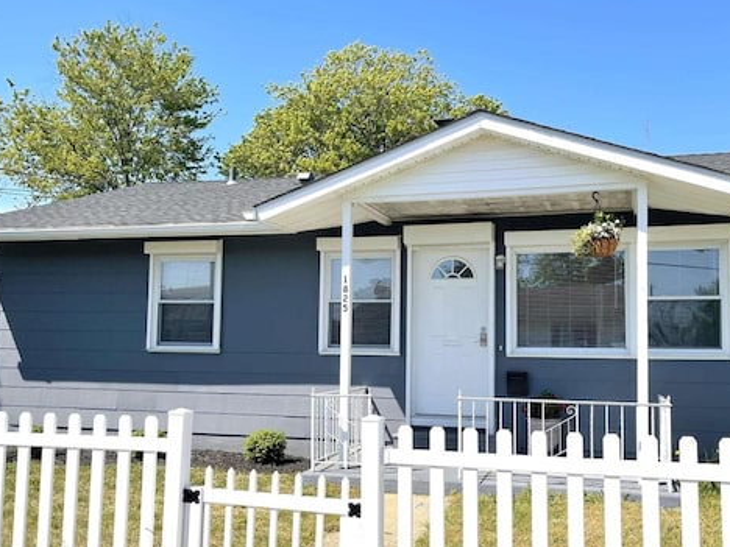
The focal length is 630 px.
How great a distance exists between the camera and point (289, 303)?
846 cm

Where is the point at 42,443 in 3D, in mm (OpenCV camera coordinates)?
(-1723, 914, 3483)

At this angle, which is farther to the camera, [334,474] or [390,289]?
[390,289]

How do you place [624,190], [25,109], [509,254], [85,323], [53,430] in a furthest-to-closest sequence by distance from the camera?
[25,109] > [85,323] > [509,254] > [624,190] > [53,430]

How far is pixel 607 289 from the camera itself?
738cm

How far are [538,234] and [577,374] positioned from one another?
174cm

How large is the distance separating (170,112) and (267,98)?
5.74m

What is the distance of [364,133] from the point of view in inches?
1149

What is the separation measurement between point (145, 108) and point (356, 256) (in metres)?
22.7

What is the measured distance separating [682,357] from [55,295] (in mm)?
8516

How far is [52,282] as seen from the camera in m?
9.56

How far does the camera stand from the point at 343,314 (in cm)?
698

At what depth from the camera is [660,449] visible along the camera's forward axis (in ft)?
19.6

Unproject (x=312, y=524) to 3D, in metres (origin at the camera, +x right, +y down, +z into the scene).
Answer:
(-0.43, 2.09, 5.24)

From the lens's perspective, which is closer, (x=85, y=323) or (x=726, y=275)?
(x=726, y=275)

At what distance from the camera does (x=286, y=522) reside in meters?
5.03

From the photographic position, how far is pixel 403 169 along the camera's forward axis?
6641 millimetres

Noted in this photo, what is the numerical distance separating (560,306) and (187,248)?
5024 millimetres

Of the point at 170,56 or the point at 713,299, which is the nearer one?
the point at 713,299

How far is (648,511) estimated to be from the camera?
257cm

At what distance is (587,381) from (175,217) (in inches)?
227

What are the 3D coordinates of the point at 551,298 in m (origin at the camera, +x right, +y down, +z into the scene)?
(2.28, 0.30, 7.61)

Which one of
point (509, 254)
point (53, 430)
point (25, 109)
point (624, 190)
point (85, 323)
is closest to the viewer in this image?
point (53, 430)
